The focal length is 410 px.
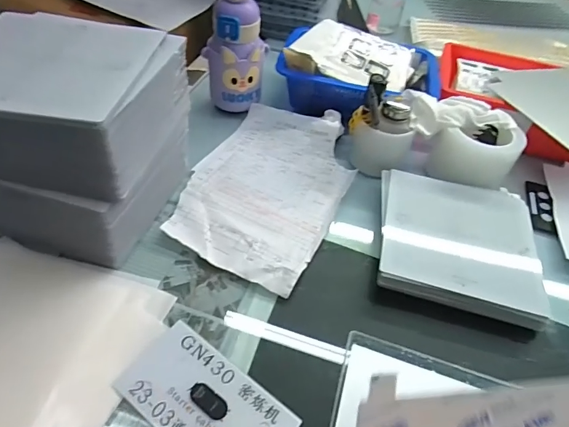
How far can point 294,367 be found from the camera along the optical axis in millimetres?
405

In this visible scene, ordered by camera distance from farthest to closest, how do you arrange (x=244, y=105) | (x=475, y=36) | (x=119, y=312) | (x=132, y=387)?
1. (x=475, y=36)
2. (x=244, y=105)
3. (x=119, y=312)
4. (x=132, y=387)

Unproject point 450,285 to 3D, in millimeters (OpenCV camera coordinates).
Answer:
(182, 78, 451)

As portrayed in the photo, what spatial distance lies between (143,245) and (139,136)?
0.476ft

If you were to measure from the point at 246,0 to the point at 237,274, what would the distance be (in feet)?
1.301

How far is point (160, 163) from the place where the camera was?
0.472m

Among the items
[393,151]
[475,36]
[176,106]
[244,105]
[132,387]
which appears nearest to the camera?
[132,387]

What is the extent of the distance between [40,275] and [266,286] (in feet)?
0.796

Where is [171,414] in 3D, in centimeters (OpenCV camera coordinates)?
(-9.5, 16.9, 35.9)

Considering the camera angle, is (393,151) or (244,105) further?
(244,105)

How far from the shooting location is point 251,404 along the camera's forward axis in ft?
1.220

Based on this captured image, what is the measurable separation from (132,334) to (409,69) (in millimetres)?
598

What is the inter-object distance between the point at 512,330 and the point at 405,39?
762 mm

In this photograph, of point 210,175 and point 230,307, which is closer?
point 230,307

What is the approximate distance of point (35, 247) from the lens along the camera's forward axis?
0.464 meters

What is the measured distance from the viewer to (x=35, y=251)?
466 millimetres

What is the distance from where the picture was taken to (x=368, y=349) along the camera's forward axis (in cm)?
41.2

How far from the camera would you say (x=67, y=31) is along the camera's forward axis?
0.422 m

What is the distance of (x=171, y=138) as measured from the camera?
48.6 cm

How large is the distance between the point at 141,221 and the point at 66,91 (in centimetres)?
17.2

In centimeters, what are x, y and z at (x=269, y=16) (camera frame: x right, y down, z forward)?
(-3.2, -43.5, 86.1)

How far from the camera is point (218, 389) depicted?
0.377 meters
